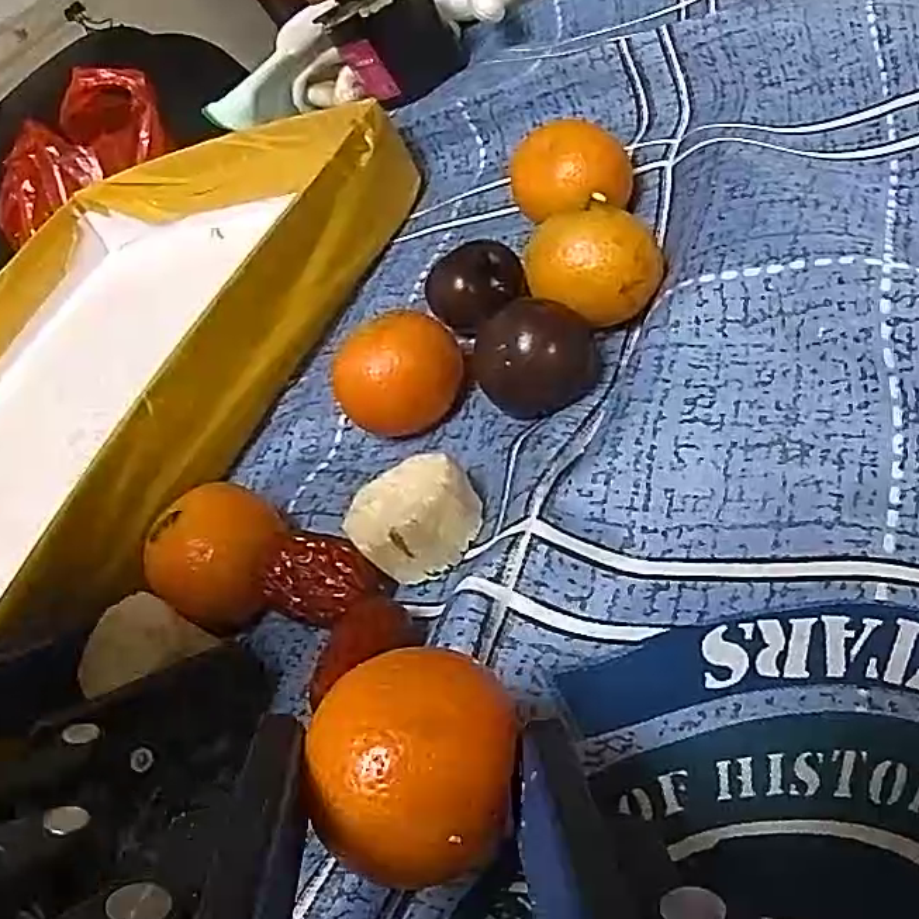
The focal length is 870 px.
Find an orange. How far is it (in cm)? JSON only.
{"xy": [410, 764], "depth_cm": 10.6}
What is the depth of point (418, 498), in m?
0.186
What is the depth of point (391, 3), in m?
0.371
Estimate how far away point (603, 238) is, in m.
0.195
